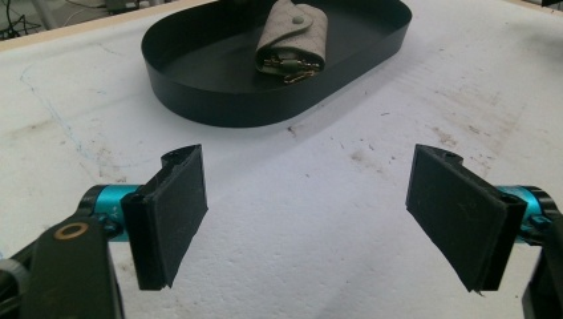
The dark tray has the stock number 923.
### What is the depth value of the black oval tray seen at (199, 100)? Roughly is fine. Tell me briefly.
It's roughly 195 millimeters from the lens.

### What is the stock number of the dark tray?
The dark tray's stock number is 923.

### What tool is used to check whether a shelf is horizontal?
A spirit level

### In this image, which is closer: point (49, 19) or point (320, 305)? Tell me briefly.
point (320, 305)

### Estimate the real-world distance between point (483, 250) and the black oval tray seen at (199, 100). Roughly is fine. Tell me briefly.
Approximately 174 millimeters.

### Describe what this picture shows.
A gripper's two black jaws are open above a scuffed white surface, with a small beige pouch lying in a dark oval tray beyond them.

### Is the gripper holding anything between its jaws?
No, there is nothing between the jaws.

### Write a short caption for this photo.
Open gripper facing a pouch in a tray

